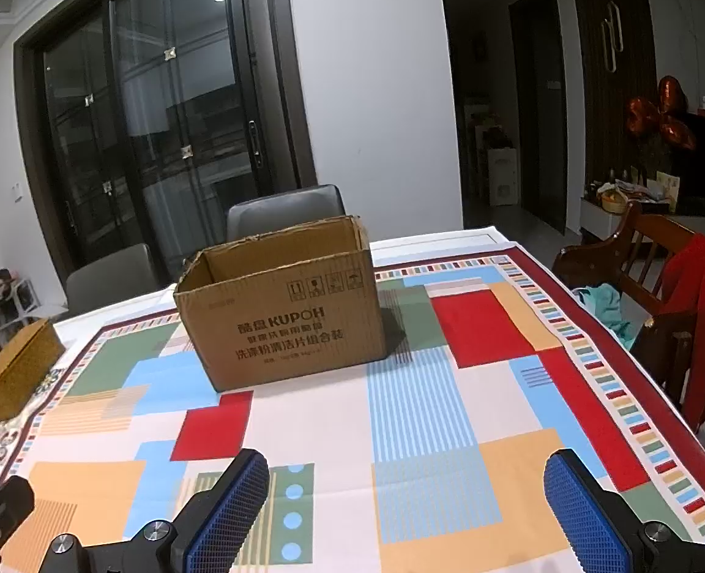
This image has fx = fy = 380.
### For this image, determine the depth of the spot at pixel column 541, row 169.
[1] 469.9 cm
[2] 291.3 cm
2

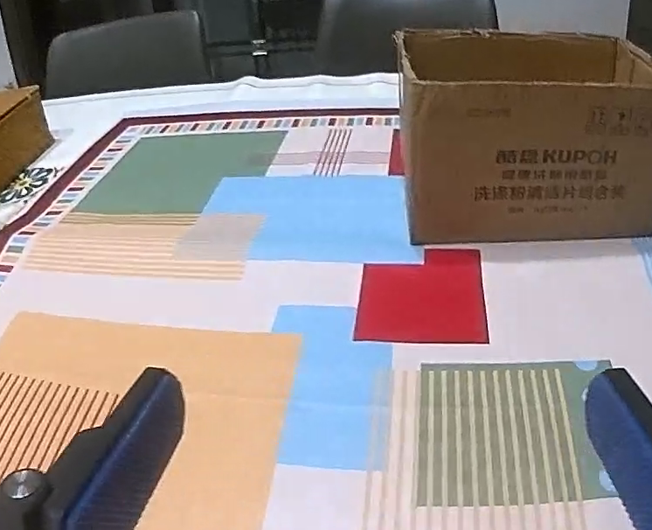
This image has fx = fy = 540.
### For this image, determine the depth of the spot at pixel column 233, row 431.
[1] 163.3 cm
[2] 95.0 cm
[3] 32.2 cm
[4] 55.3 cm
3

